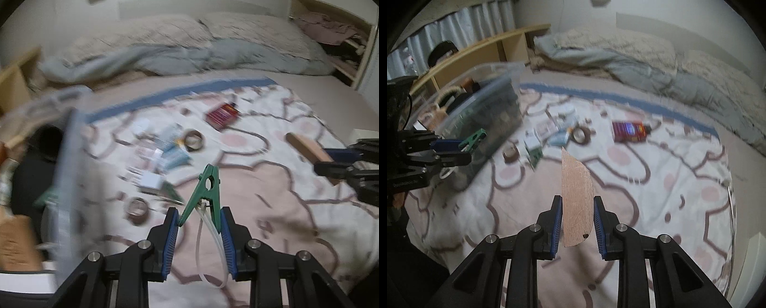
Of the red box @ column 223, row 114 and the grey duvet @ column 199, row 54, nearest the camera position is the red box.
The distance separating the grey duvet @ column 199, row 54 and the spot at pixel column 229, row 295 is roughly 817 mm.
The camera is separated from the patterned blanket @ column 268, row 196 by 299 mm.
